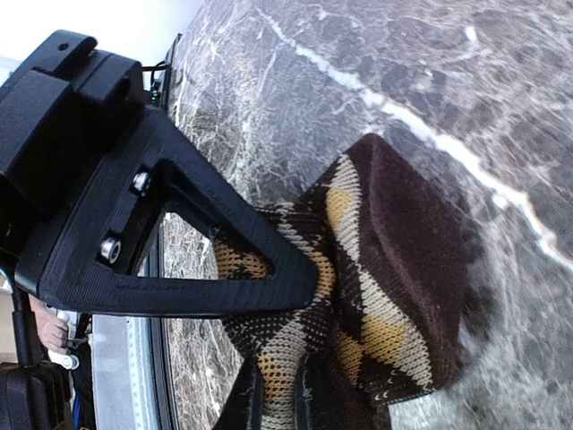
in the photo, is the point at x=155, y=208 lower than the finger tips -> No.
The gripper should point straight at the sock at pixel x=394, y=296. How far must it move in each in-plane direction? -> Right 1.2 inches, then up 1.4 inches.
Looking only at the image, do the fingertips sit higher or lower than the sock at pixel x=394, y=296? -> Lower.
